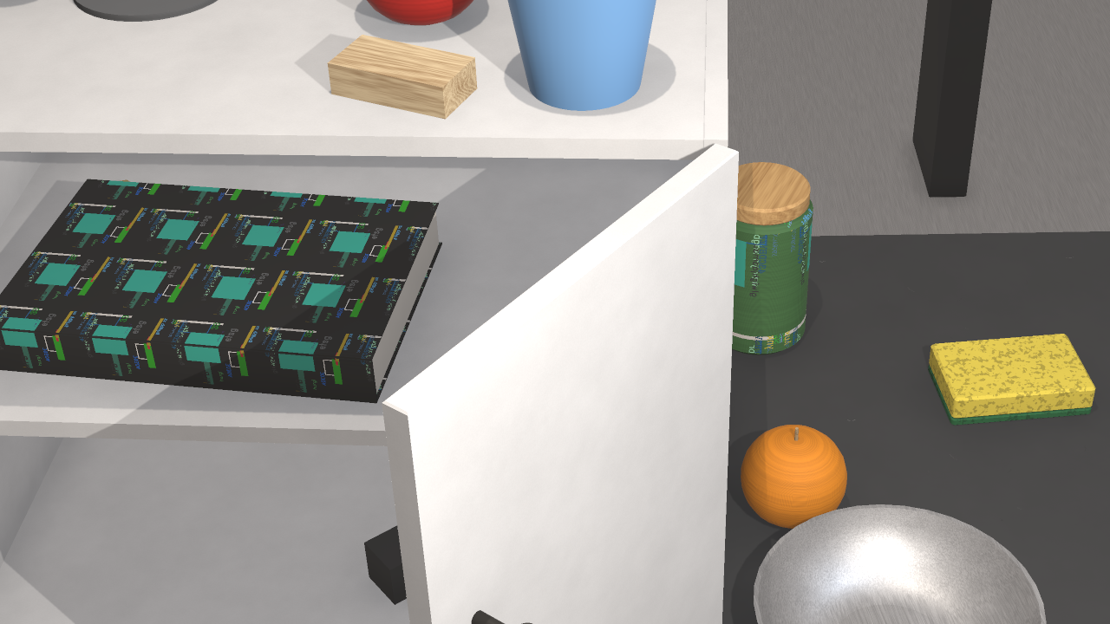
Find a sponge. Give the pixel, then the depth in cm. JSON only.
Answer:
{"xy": [1010, 379], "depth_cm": 125.7}

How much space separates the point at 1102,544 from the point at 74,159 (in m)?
0.79

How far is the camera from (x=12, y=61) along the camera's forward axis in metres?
0.92

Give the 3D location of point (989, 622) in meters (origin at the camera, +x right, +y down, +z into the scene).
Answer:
(0.283, 0.203, 1.077)

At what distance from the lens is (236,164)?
3.935 feet

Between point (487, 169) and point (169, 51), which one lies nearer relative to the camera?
point (169, 51)

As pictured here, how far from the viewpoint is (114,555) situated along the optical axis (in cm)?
115.9

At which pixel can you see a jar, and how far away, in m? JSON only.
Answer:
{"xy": [771, 257], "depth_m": 1.270}

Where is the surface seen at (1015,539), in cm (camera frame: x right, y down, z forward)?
(32.2, 15.9, 115.7)

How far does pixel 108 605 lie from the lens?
1.12 metres

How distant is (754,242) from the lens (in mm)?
1263

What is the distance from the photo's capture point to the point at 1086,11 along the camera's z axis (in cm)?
348.8

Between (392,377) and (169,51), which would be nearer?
(169,51)

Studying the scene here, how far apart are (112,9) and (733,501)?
0.55 metres

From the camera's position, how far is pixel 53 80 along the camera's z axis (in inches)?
35.29

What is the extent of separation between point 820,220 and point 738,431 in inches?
66.10

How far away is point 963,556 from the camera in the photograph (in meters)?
1.11

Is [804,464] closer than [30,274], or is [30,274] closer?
[30,274]

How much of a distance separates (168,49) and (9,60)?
0.287 ft
